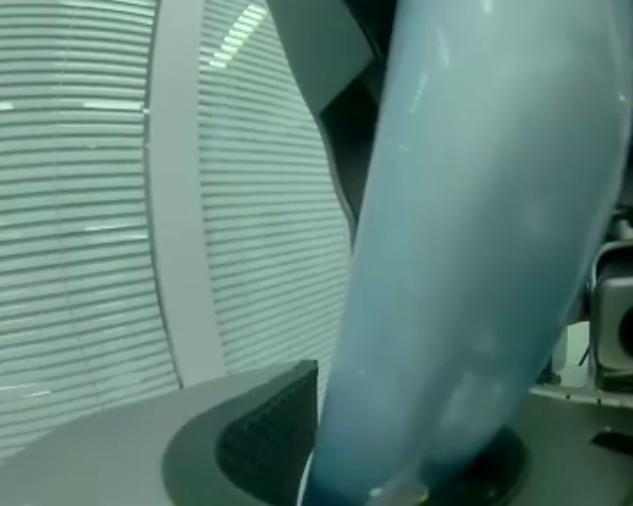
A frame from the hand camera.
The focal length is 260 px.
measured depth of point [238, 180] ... 55 cm
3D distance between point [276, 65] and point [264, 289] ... 55 cm
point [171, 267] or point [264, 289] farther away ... point [264, 289]
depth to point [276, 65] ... 57 cm
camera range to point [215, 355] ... 52 cm
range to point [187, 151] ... 46 cm
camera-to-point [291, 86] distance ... 60 cm
